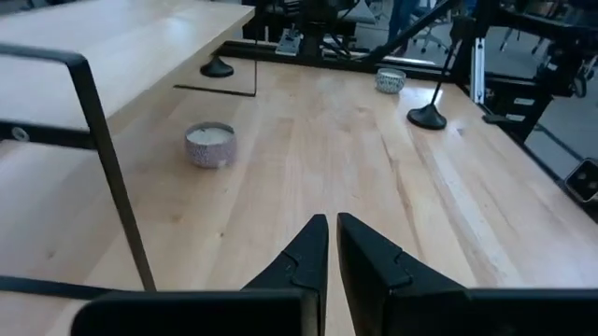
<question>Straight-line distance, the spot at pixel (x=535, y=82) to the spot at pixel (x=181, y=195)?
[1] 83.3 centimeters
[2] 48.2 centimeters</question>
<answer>1</answer>
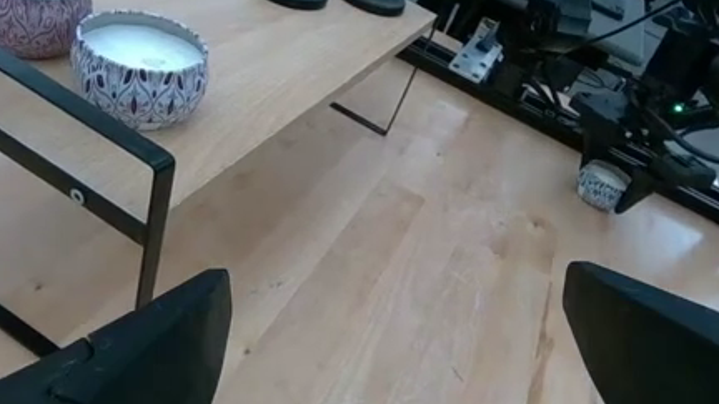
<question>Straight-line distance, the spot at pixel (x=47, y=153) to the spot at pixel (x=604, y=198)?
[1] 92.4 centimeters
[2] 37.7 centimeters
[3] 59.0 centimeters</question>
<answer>3</answer>
